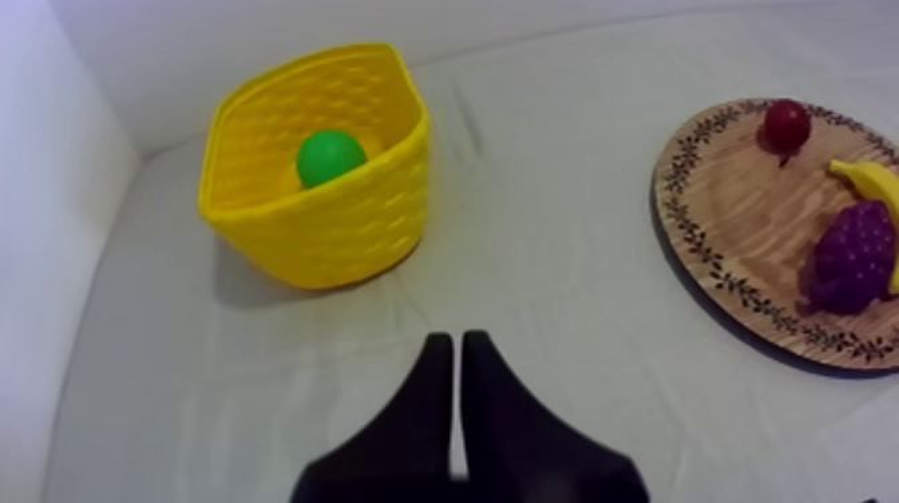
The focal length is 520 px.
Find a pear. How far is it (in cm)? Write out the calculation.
Position in the image: (329, 157)
Opposite edges: (297, 169), (356, 140)
Apparent size = sqrt((356 - 297)^2 + (169 - 140)^2) = 66 px
True size: about 6.2 cm
Distance from the camera = focal length * true size / apparent size = 520 * 6.2 / 66 = 48.8 cm
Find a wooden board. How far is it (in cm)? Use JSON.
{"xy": [729, 201], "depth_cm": 41.1}
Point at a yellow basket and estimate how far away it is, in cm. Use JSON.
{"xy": [336, 228], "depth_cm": 37.2}
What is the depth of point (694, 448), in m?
0.288
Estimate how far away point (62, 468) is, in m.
0.362
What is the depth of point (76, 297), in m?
0.490
